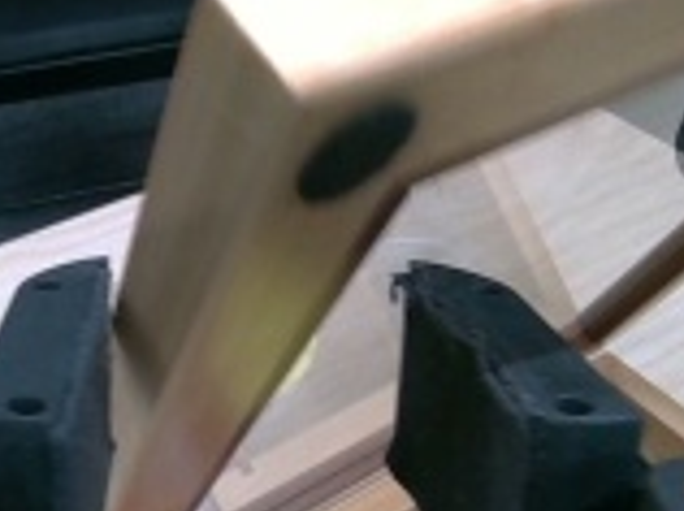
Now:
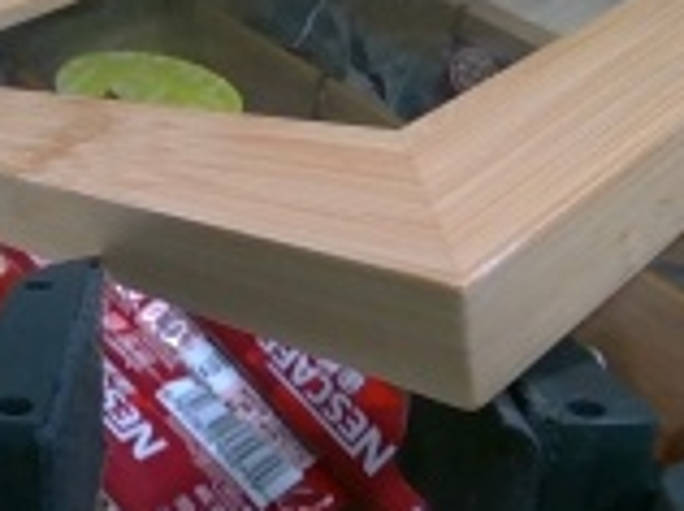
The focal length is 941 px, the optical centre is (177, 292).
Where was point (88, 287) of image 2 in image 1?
on the gripper
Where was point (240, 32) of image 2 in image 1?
out of view
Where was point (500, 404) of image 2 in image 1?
on the gripper
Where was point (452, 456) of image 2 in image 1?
on the gripper
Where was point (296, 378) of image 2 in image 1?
out of view
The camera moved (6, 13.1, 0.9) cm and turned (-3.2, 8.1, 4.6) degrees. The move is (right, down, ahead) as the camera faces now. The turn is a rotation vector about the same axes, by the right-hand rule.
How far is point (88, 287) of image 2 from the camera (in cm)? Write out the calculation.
Same point in image 1: it moves with the camera, so can't triangulate
Depth ≈ 9.7 cm
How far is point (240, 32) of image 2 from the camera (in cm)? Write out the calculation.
Same point in image 1: out of view, so can't triangulate
Depth ≈ 28.0 cm
